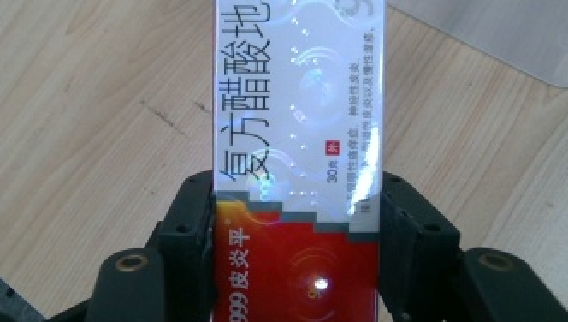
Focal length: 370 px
is there a medicine box here
True or false?
True.

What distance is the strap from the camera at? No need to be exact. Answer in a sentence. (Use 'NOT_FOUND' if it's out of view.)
NOT_FOUND

